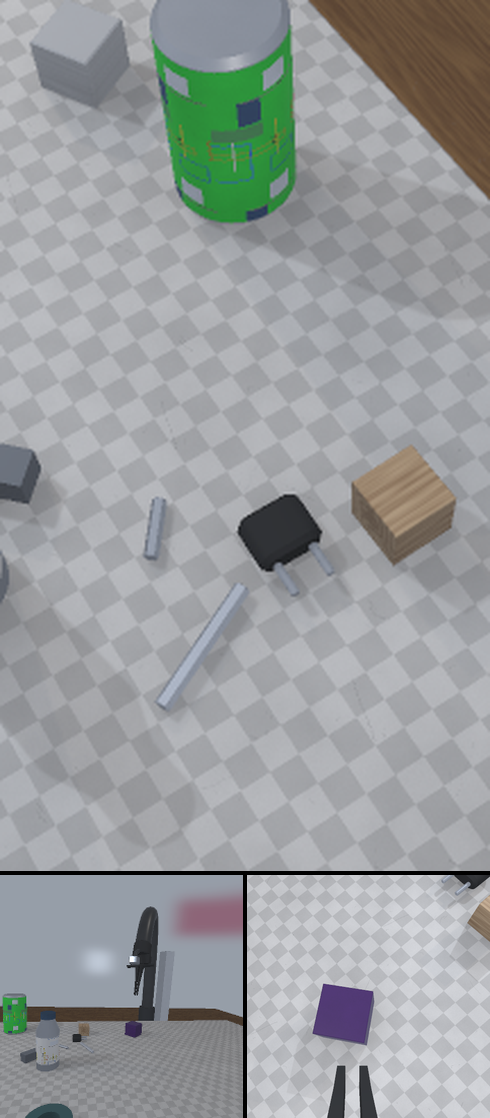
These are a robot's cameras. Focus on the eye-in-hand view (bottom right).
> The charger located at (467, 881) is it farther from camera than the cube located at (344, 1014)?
yes
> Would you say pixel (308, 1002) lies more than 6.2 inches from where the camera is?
yes
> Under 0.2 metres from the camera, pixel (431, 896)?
no
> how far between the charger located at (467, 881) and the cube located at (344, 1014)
183 millimetres
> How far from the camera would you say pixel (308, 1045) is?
240 millimetres
